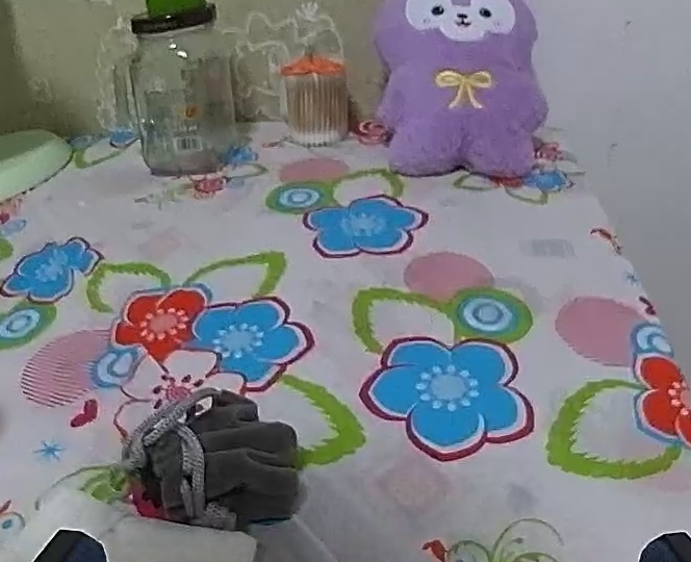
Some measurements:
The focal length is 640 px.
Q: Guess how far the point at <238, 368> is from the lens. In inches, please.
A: 12.4 inches
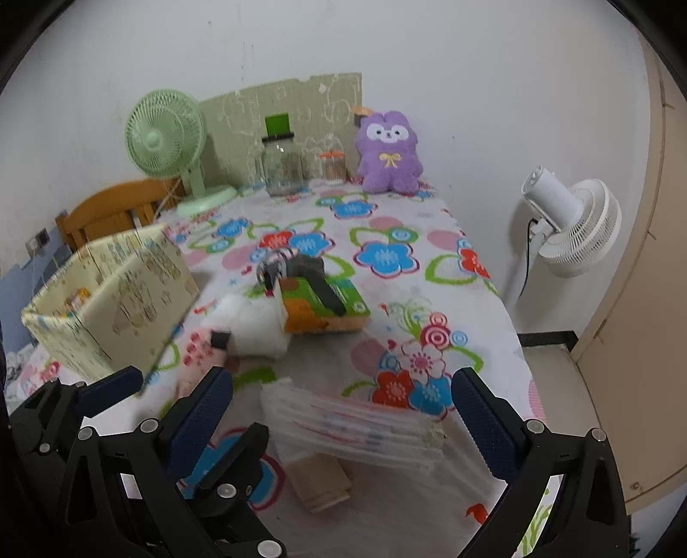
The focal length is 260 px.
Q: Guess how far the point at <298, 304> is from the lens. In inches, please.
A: 7.9 inches
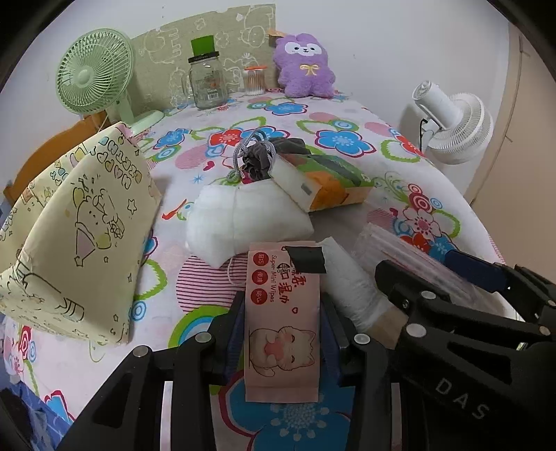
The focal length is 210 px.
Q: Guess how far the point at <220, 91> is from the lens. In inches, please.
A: 15.0 inches
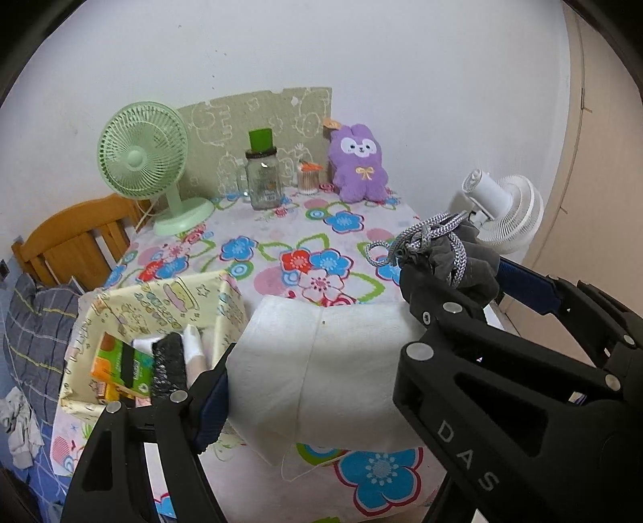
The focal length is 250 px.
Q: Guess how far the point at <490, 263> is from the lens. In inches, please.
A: 4.4 inches
